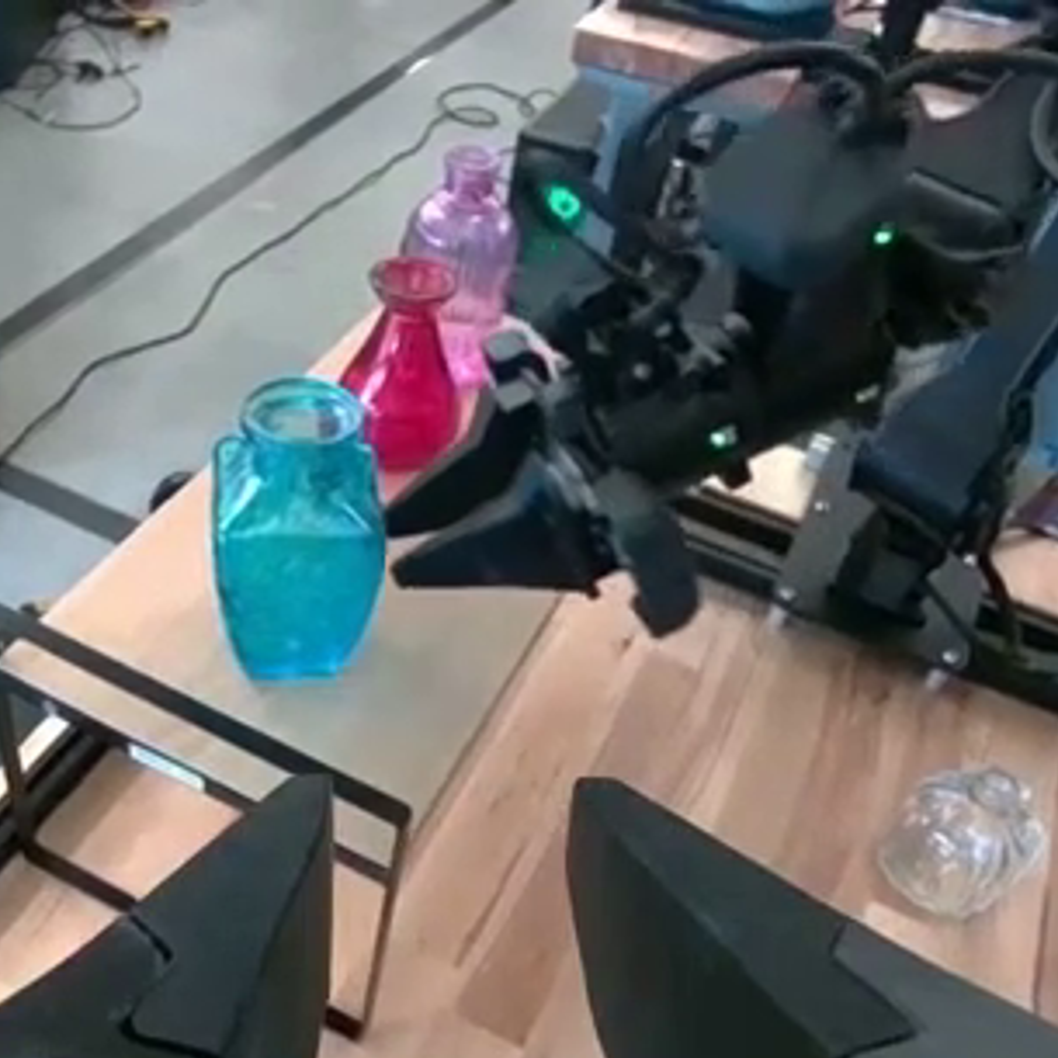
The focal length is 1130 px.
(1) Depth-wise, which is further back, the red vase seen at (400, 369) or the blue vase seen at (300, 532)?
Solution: the red vase
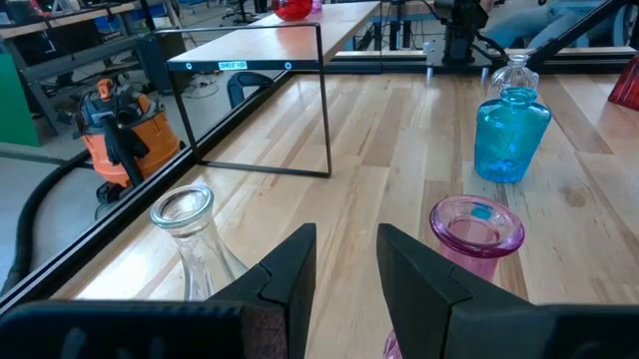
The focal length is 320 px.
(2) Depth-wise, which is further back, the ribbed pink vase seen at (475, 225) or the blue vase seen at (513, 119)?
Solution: the blue vase
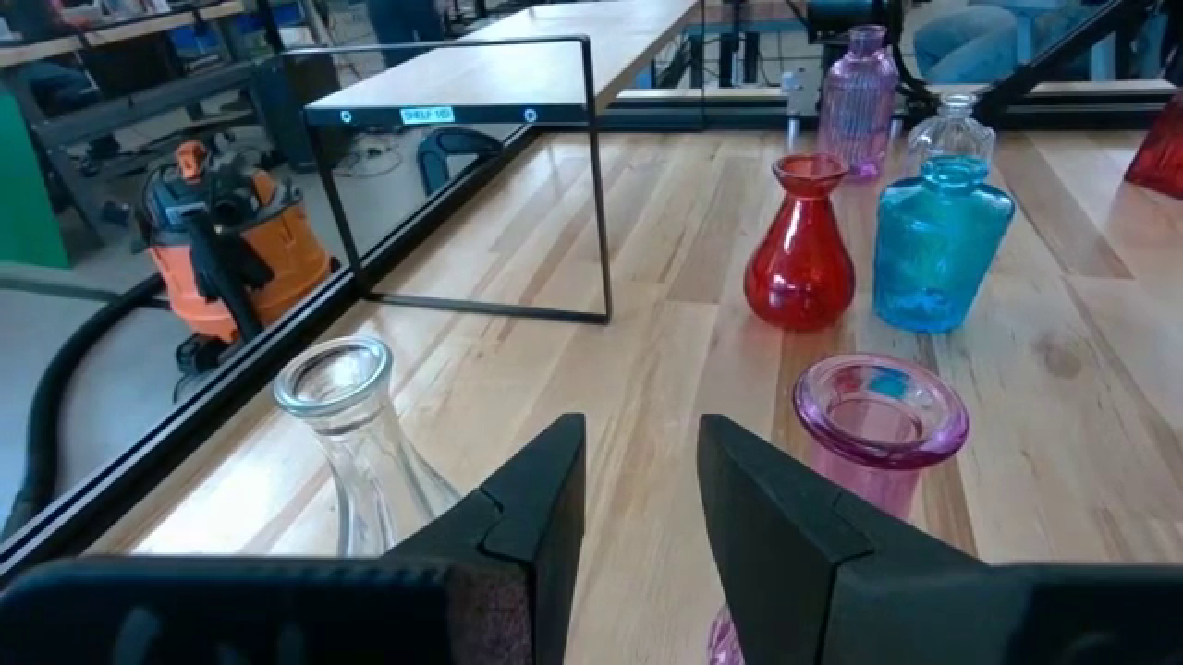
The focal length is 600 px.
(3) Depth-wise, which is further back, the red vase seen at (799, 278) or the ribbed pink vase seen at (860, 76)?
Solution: the ribbed pink vase
